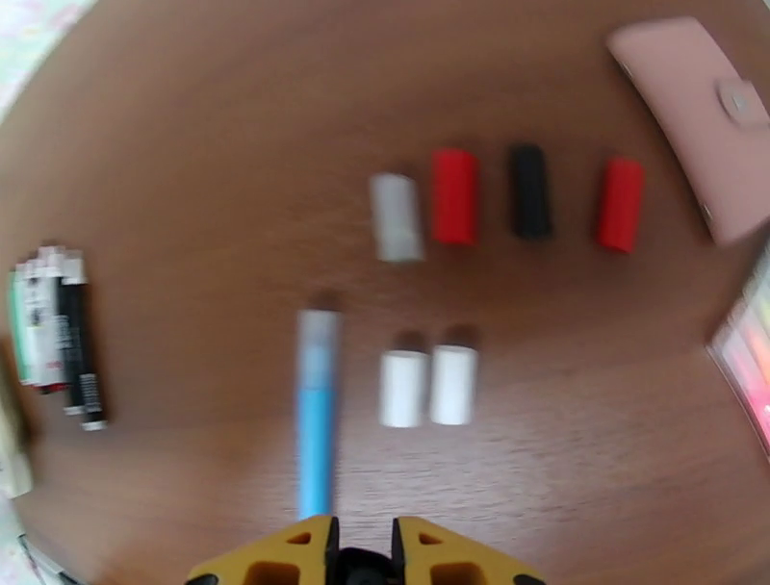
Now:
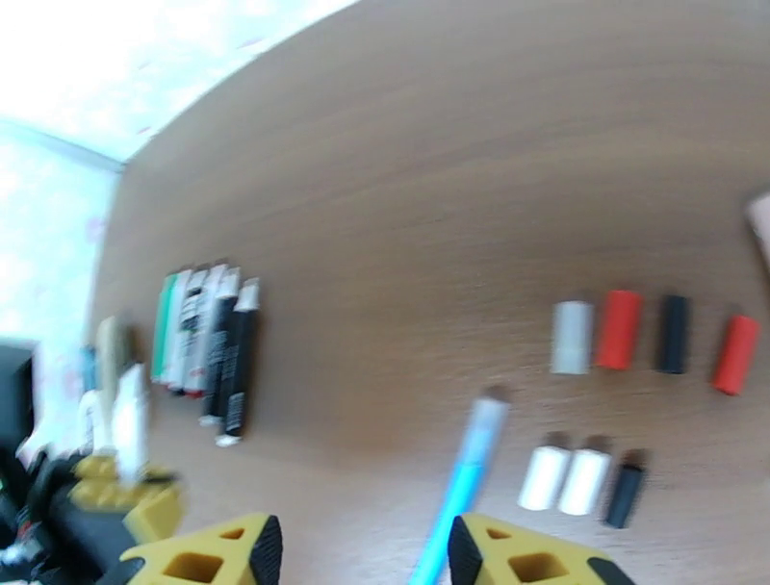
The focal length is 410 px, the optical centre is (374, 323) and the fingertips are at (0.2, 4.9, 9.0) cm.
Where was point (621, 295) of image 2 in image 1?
[447, 157]
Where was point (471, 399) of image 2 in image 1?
[296, 314]
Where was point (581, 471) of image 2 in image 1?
[446, 374]
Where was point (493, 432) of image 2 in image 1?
[330, 347]
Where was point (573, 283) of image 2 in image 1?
[386, 157]
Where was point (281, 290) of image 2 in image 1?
[102, 254]
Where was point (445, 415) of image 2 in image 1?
[276, 339]
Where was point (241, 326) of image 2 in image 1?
[74, 303]
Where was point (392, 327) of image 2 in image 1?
[204, 257]
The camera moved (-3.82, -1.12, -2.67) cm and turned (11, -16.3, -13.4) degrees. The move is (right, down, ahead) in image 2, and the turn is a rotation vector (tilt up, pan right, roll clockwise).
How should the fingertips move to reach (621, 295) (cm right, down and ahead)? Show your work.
In image 1: (447, 157)
Lens distortion: too large to triangulate
Depth by eye ≈ 17.3 cm
Right of the camera ≈ 12.2 cm
Down from the camera ≈ -1.4 cm
Offset = (right, down, depth) - fingertips = (12.2, -1.4, 17.3) - (0.2, 4.9, 9.0) = (12.0, -6.3, 8.3) cm
Between the fingers? no
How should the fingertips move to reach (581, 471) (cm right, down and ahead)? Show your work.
In image 1: (446, 374)
Lens distortion: too large to triangulate
Depth by eye ≈ 17.1 cm
Right of the camera ≈ 10.2 cm
Down from the camera ≈ 7.3 cm
Offset = (right, down, depth) - fingertips = (10.2, 7.3, 17.1) - (0.2, 4.9, 9.0) = (10.0, 2.4, 8.1) cm
Between the fingers? no
